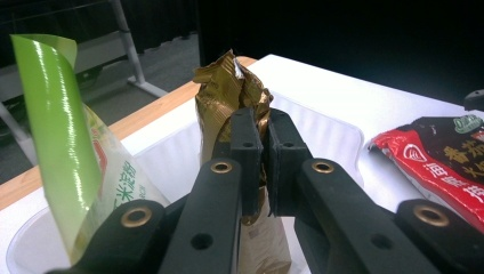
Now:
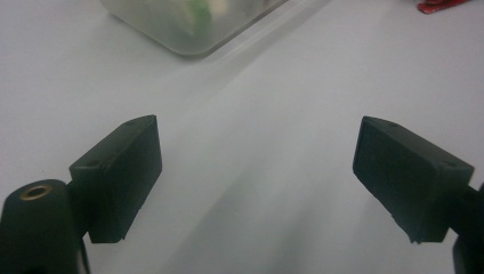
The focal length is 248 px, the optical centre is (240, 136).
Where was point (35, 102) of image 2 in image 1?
out of view
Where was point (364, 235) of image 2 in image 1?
out of view
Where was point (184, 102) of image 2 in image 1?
out of view
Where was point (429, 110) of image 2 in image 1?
out of view
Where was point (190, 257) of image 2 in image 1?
out of view
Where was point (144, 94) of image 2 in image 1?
out of view
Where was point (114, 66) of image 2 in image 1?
out of view
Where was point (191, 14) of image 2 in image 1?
out of view
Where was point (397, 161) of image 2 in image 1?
on the gripper
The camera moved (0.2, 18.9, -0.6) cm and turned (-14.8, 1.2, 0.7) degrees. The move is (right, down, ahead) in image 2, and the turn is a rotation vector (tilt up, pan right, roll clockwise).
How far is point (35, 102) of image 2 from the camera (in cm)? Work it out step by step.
In image 1: out of view, so can't triangulate
Depth by eye ~ 17.1 cm
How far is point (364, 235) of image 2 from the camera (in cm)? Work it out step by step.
In image 1: out of view, so can't triangulate
Depth by eye ~ 11.9 cm
